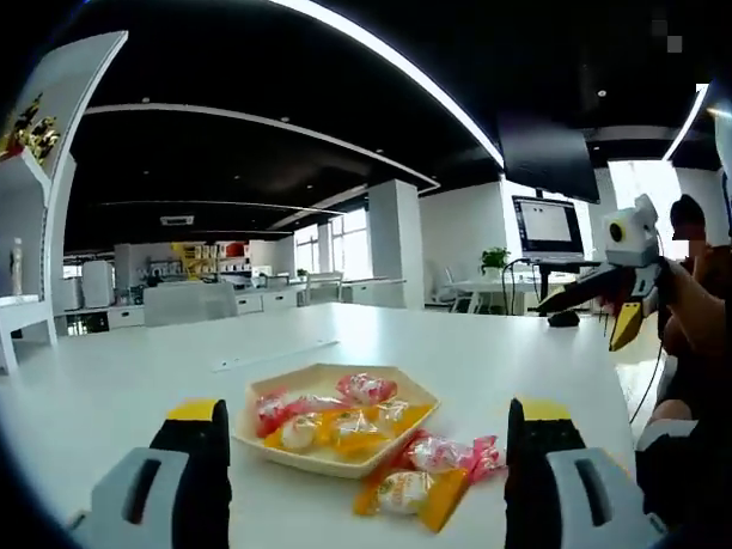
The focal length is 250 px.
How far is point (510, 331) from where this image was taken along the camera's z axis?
52.4cm

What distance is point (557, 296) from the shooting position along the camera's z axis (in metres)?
0.254

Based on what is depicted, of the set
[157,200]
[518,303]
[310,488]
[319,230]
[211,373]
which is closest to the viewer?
[310,488]

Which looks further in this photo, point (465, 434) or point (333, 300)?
point (333, 300)

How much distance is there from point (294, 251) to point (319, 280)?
10.792 feet

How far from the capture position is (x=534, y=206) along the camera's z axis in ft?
2.591

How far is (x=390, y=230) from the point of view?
4.367m

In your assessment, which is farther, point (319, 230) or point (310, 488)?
point (319, 230)

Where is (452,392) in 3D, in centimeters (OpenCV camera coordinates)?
(11.4, 15.5, 29.2)

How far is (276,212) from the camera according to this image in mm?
5729

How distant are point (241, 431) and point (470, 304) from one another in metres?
2.275

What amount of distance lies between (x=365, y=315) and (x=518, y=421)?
0.840m

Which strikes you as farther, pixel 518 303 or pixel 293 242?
pixel 293 242

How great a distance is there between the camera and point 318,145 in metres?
3.221

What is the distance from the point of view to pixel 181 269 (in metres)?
5.395

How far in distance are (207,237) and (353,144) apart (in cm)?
508.7

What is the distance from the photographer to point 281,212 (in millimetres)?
5782

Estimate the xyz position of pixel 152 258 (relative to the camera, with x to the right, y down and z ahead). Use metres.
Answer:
(-5.660, -0.441, 4.890)

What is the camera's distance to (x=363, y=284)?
10.802ft

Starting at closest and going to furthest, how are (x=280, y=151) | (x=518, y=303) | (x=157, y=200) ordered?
(x=518, y=303)
(x=280, y=151)
(x=157, y=200)

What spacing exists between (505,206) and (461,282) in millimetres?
2825

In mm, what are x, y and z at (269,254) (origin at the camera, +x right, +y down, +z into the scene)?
(-2462, -525, 6118)

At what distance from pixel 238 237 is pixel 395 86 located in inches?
217.28
